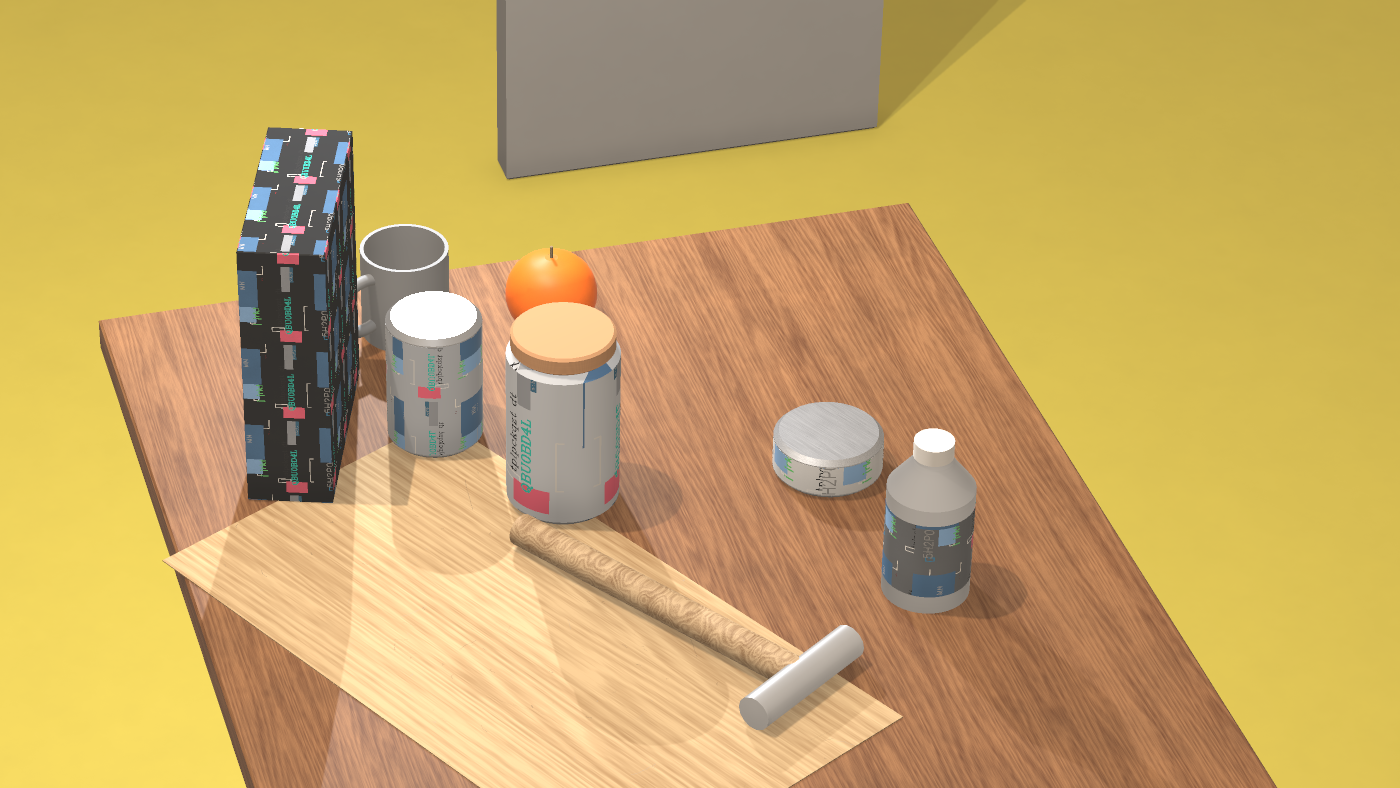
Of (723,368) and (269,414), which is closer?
(269,414)

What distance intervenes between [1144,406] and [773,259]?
1.06 metres

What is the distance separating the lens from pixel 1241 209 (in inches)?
191.32

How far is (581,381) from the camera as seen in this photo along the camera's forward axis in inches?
124.98

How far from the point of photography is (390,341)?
327.5 centimetres

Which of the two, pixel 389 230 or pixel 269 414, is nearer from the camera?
pixel 269 414

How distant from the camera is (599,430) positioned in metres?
3.21

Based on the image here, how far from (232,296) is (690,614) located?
1.65 meters

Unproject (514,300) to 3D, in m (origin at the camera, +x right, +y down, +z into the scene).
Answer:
(-0.147, -0.074, 3.429)

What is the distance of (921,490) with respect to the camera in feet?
10.24

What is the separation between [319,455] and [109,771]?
0.87 meters

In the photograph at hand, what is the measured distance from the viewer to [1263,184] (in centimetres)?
490.4

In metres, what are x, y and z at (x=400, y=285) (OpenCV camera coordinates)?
(-0.236, -0.085, 3.400)

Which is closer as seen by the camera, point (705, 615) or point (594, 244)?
point (705, 615)

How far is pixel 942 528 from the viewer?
10.268ft

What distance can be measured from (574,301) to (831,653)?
462 mm

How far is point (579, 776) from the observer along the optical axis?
118.55 inches
